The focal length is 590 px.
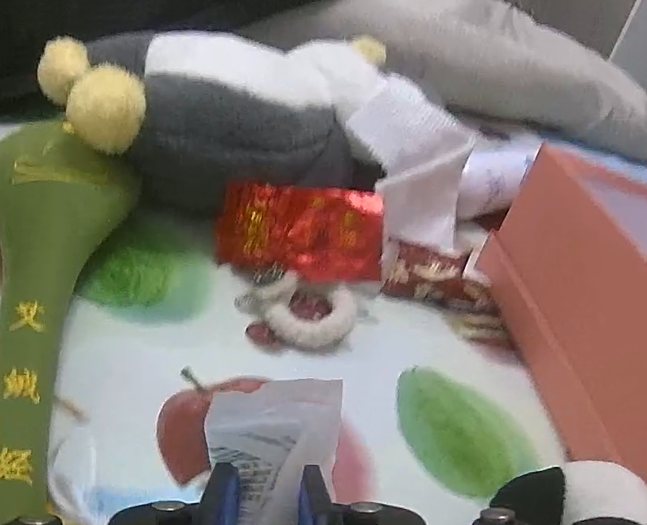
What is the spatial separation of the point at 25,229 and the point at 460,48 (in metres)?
0.565

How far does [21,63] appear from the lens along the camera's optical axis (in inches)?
16.43

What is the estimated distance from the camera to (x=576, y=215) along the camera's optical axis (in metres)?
0.373

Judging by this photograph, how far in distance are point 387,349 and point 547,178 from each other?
0.578ft

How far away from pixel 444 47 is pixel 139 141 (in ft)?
1.521

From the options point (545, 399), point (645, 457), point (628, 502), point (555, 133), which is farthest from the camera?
point (555, 133)

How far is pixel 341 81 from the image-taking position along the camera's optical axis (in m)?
0.424

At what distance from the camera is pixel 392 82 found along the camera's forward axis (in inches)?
17.22

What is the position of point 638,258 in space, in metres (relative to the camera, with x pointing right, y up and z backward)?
(0.184, 0.007, -0.314)

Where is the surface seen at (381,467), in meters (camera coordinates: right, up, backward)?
(0.030, -0.100, -0.282)

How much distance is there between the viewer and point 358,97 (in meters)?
0.419

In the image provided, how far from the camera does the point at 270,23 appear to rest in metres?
0.540

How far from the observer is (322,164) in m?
0.406

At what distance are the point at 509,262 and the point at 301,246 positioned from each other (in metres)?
0.172

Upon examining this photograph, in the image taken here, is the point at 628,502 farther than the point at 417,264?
No

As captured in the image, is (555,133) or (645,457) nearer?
(645,457)

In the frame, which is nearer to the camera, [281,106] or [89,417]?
[89,417]

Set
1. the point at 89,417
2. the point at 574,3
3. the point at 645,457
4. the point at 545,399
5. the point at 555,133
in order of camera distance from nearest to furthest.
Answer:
the point at 89,417 < the point at 645,457 < the point at 545,399 < the point at 555,133 < the point at 574,3

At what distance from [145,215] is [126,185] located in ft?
0.165

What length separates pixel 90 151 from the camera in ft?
1.074

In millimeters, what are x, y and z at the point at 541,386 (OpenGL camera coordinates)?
(147, -78, -373)

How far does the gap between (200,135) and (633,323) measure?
26.7 cm

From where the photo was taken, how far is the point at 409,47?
64.0 centimetres
